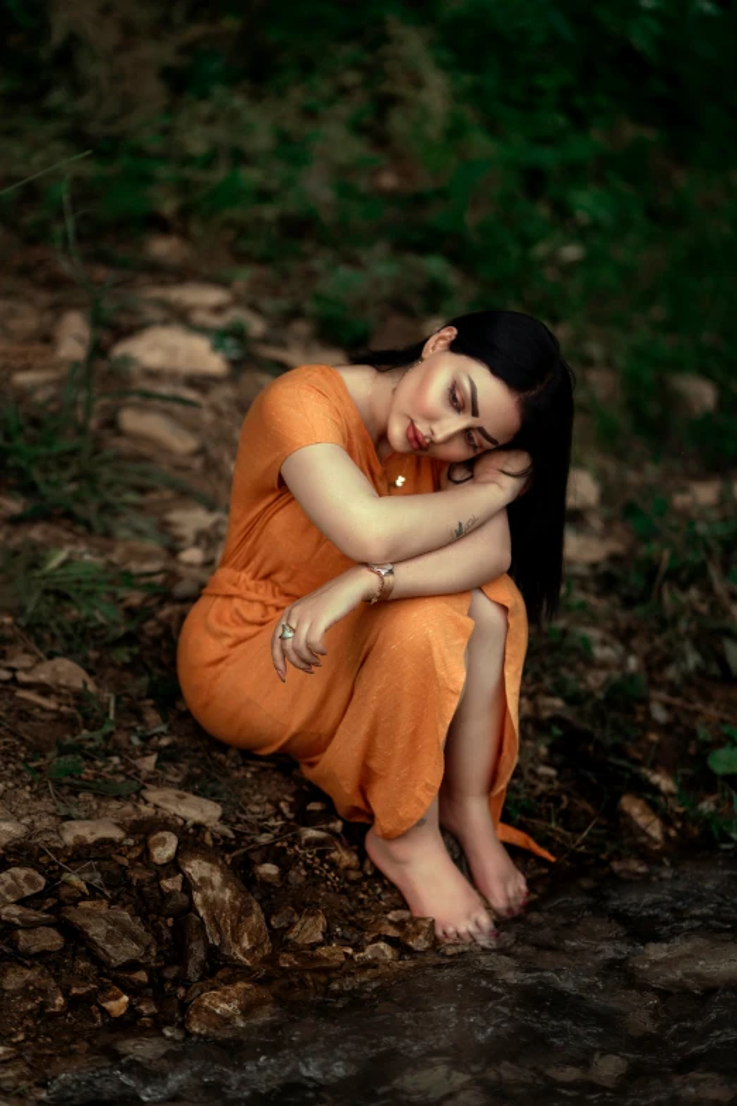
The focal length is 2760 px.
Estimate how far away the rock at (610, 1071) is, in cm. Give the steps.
Edge pixels: (587, 1071), (627, 1071)
Real size ≈ 5.0 cm
Size in the image = 627 - 587 = 40 px
Depth = focal length × real size / size in the image = 2760 × 5.0 / 40 = 345.0 cm
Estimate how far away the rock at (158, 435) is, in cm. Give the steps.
Edge pixels: (118, 413), (200, 447)
Real size ≈ 15.5 cm
Size in the image = √((200 - 118)² + (447 - 413)²) = 89 px
Depth = focal length × real size / size in the image = 2760 × 15.5 / 89 = 480.7 cm
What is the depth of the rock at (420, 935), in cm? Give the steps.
Edge pixels: (400, 939), (436, 939)
Real size ≈ 5.0 cm
Size in the image = 436 - 400 = 36 px
Depth = focal length × real size / size in the image = 2760 × 5.0 / 36 = 383.3 cm
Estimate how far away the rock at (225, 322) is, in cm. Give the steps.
Edge pixels: (189, 313), (267, 328)
Real size ≈ 15.3 cm
Size in the image = √((267 - 189)² + (328 - 313)²) = 79 px
Depth = focal length × real size / size in the image = 2760 × 15.3 / 79 = 534.5 cm
